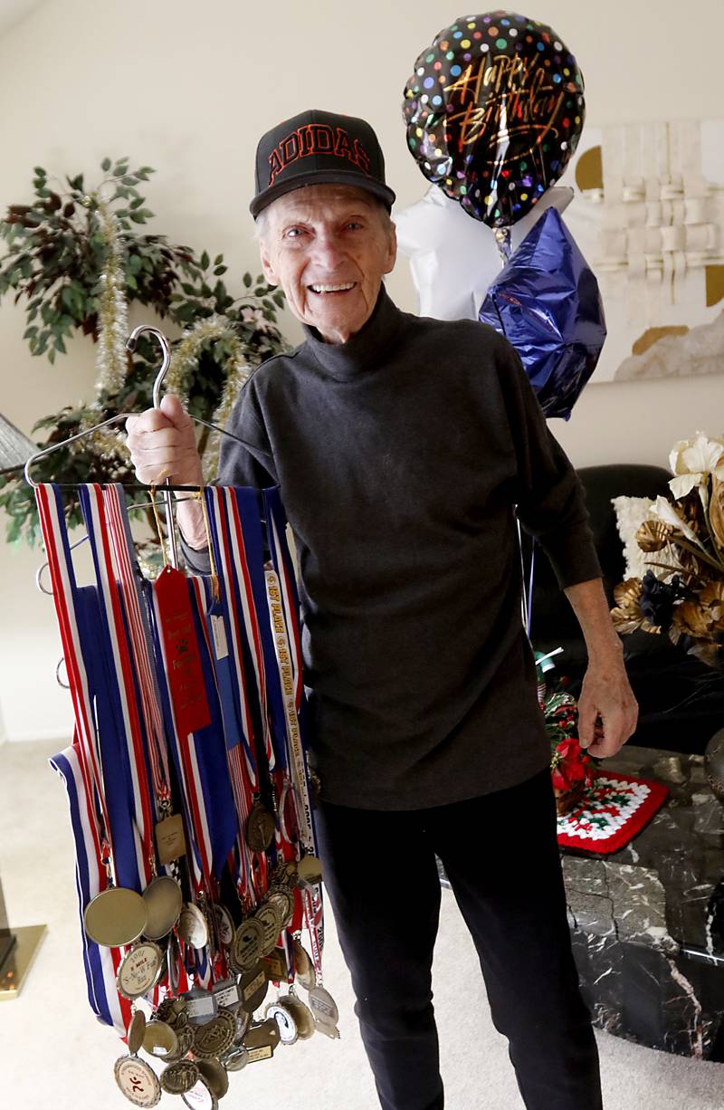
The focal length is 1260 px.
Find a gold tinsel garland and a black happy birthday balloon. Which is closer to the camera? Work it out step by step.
Gold tinsel garland: at (111, 309), depth ≈ 371.0 cm
Black happy birthday balloon: at (493, 113), depth ≈ 224.6 cm
Comparison: 224.6 < 371.0
Closer to the camera: black happy birthday balloon
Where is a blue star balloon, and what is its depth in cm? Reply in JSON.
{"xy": [550, 314], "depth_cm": 228.3}
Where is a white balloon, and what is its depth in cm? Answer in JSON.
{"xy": [457, 250], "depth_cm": 248.2}
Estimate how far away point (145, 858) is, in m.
1.64
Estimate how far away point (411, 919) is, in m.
1.91
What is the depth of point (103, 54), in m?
3.99
